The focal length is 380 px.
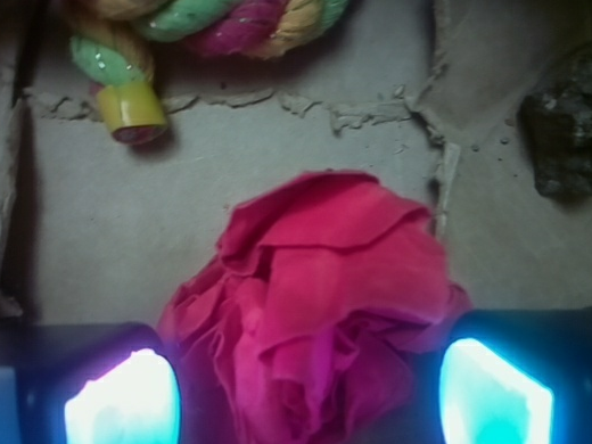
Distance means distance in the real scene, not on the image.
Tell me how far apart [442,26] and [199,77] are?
6.1 centimetres

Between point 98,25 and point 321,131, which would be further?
point 321,131

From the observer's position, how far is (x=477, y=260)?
100 mm

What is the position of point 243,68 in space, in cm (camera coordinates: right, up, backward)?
(-1.4, 3.9, -9.5)

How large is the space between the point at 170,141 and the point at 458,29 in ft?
0.261

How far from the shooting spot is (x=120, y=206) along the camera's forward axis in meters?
0.091

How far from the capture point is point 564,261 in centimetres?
10.2

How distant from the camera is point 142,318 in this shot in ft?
0.299

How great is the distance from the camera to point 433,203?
100mm

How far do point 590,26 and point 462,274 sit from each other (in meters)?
0.079

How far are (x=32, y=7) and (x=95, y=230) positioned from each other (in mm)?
58

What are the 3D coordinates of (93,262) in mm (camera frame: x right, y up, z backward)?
(-49, -10, -90)

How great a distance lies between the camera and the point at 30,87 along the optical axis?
87mm

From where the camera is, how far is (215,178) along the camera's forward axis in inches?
3.74

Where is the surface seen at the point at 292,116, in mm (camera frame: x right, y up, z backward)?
(-1, 27, -97)

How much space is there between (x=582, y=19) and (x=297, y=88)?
84 mm

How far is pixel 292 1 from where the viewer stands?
7.9cm

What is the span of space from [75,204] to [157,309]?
3.2cm

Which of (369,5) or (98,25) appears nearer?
(98,25)

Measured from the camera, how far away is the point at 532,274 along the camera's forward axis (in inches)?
3.97
